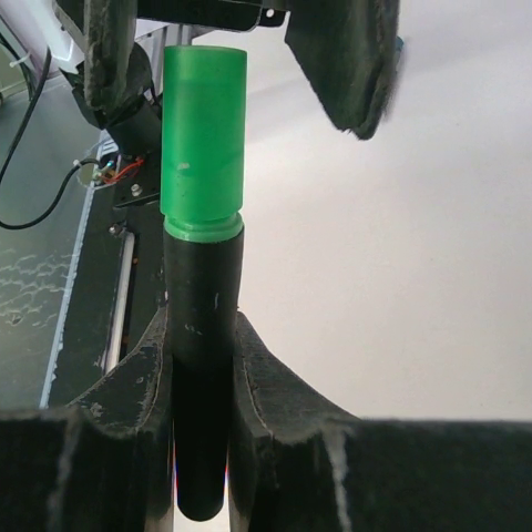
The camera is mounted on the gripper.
width of the chunky bright green pen cap at 203,69: 15mm
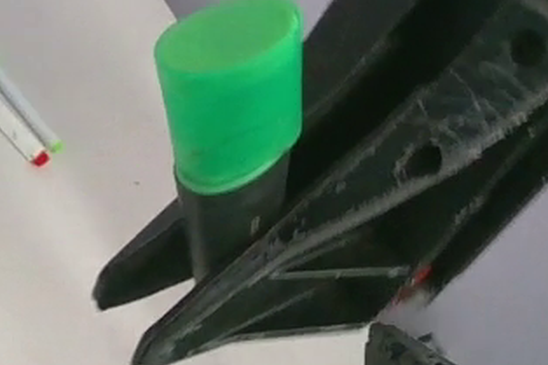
width of the chunky bright green cap at 226,51: 25mm
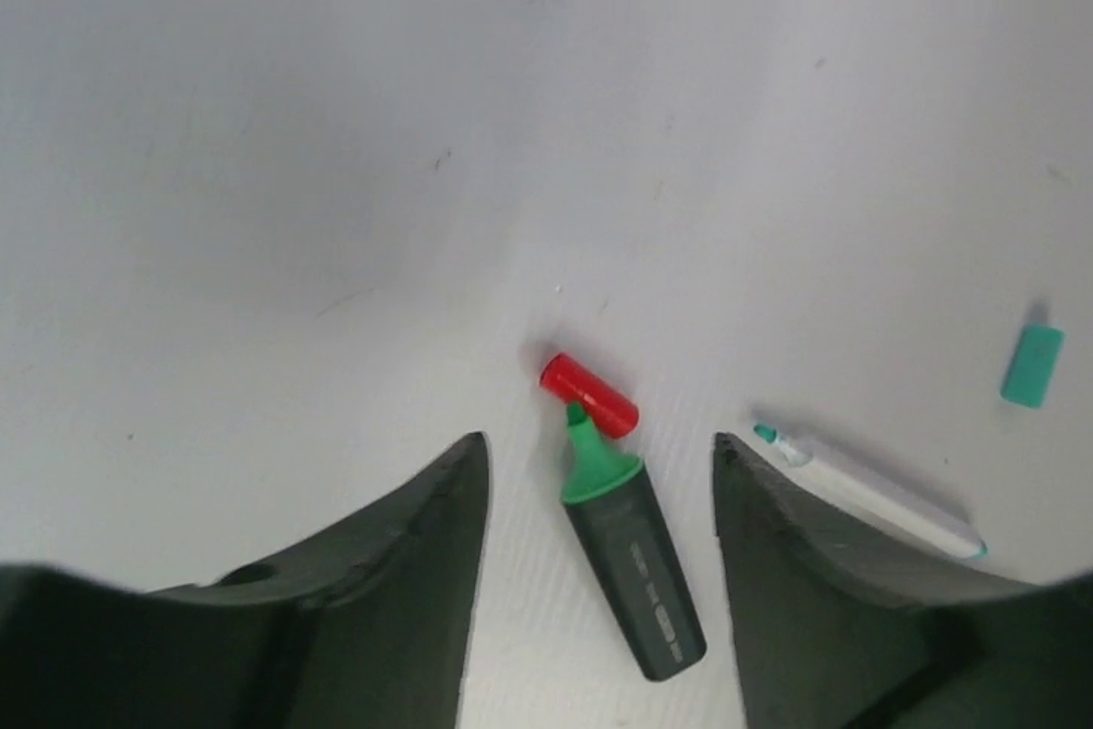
width of the black green-tipped marker at 611,501: 25mm
